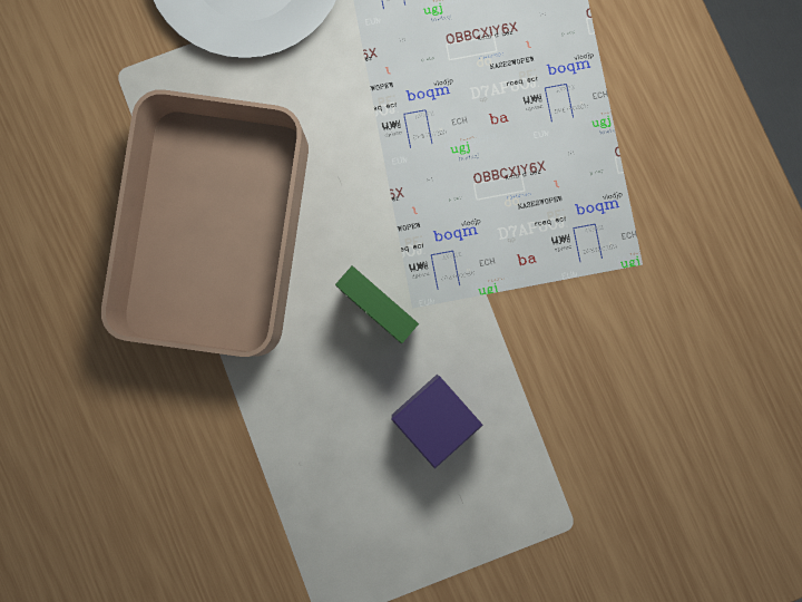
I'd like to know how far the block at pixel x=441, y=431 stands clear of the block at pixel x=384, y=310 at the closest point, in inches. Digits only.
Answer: 1.6
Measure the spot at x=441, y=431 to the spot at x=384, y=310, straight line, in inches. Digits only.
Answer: 4.4
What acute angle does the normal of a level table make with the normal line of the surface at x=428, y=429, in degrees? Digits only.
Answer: 0
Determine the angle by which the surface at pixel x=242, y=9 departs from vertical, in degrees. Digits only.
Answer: 90
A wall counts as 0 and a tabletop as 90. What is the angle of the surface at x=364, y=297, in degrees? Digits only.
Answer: 90
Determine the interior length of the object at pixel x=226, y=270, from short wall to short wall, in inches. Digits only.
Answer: 8.0
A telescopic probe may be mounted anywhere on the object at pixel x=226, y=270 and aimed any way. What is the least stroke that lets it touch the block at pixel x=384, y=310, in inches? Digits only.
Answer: 1.8
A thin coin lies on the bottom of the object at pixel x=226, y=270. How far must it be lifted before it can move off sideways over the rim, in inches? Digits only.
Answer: 2.1
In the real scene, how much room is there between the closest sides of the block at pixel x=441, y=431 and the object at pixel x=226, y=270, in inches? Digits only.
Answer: 4.7
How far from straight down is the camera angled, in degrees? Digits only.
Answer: 3
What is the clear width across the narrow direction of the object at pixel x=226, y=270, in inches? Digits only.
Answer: 5.3
